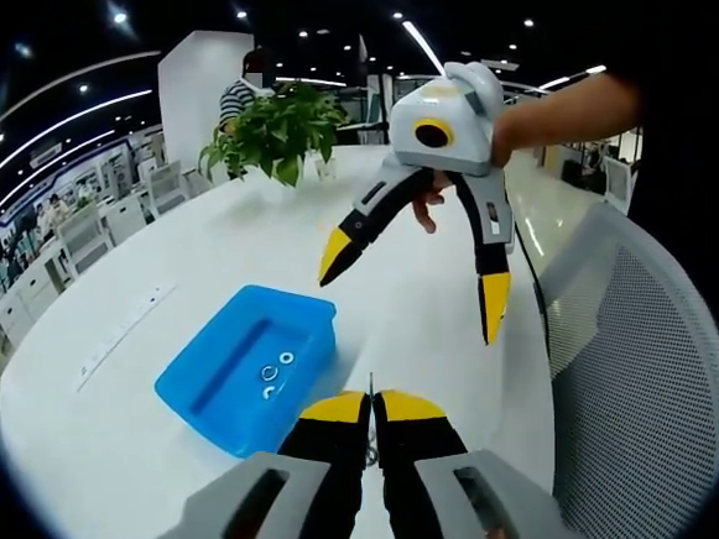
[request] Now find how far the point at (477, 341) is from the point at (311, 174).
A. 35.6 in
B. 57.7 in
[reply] A.
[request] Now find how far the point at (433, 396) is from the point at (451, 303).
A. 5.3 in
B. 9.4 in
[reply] A.
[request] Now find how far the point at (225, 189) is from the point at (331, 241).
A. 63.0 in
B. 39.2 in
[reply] B.
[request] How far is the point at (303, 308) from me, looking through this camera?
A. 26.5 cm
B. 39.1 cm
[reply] A.
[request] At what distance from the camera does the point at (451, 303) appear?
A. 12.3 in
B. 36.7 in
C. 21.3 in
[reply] A.
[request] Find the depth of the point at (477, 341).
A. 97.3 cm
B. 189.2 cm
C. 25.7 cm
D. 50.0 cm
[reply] C.
